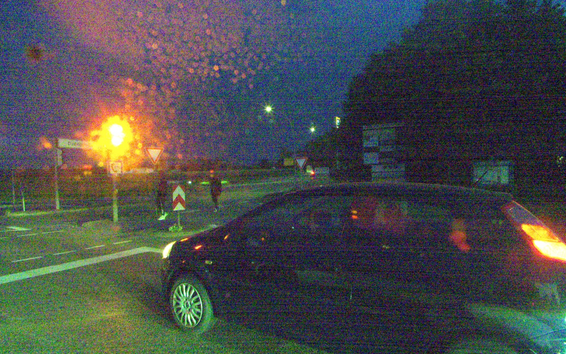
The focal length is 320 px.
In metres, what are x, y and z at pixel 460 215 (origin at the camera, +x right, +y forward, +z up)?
(1.20, 2.18, -0.25)

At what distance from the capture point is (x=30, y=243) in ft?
25.9

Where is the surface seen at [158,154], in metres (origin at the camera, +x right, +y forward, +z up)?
(-5.40, 13.63, 0.92)

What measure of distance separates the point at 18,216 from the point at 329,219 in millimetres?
17160

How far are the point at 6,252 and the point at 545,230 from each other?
908cm

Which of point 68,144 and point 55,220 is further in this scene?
point 68,144

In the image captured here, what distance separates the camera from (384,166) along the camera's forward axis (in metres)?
25.0

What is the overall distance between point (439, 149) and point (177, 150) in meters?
14.8

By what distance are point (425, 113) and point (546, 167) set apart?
19815 mm

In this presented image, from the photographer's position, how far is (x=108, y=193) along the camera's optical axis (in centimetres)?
3190

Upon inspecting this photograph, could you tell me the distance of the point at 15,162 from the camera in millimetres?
27470

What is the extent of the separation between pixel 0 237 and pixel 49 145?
31.4ft

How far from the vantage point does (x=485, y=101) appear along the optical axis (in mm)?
21910

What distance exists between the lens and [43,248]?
7184 millimetres

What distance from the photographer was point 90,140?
18332 millimetres

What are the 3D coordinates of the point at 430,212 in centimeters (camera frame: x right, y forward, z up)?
(103, 223, -23)

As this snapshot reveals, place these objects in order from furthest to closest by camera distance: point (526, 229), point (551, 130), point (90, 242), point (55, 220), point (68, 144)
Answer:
point (551, 130)
point (68, 144)
point (55, 220)
point (90, 242)
point (526, 229)

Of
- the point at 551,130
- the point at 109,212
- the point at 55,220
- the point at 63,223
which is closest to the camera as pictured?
the point at 63,223

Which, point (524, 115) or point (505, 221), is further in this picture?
point (524, 115)

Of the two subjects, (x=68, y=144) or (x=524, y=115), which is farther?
(x=524, y=115)

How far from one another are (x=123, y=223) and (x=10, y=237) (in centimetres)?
328

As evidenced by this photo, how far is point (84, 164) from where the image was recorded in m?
11.2

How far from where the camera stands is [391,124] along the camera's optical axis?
24.8 meters
